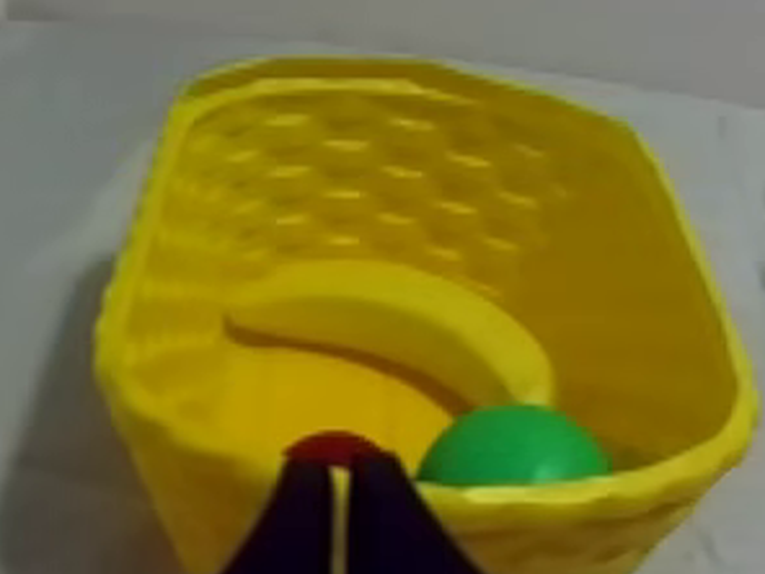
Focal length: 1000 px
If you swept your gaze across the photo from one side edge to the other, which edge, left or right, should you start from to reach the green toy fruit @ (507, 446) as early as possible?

Right

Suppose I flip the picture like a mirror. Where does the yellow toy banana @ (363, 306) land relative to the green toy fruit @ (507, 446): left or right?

Right

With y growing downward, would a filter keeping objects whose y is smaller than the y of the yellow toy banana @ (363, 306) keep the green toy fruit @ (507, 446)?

No

